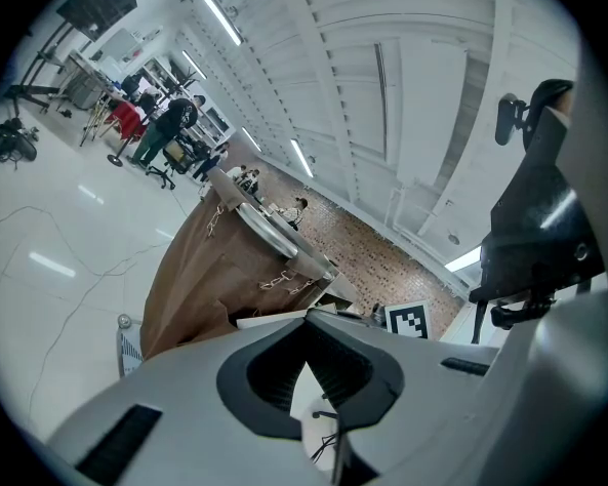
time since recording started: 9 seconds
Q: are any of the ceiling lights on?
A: yes, several are lit
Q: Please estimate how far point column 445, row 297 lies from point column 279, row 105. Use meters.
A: It comes to 5.60 metres.
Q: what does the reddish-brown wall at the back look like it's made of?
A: it looks like it's made of brick.
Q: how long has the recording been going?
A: 9 seconds
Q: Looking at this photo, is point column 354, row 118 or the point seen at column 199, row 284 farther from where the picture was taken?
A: Point column 354, row 118 is farther.
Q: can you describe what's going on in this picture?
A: it's a tilted wide-angle view of a big bright room with a white ceiling and a shiny pale floor. a gripper fills the bottom of the frame, with something draped in brown and hung with chains just beyond it. a few people are in the background near desks and equipment.
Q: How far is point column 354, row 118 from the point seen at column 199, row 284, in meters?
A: Approximately 2.68 metres.
